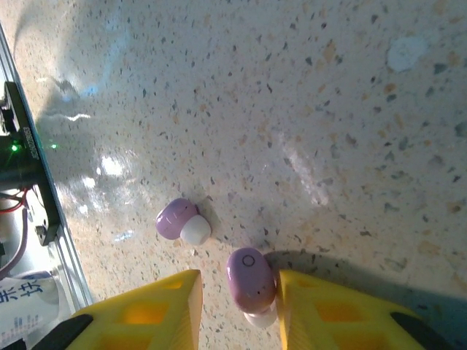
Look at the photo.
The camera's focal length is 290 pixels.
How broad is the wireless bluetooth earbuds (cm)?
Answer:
1.5 centimeters
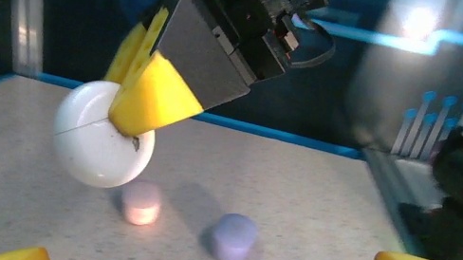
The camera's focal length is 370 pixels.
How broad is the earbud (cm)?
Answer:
4.2 centimeters
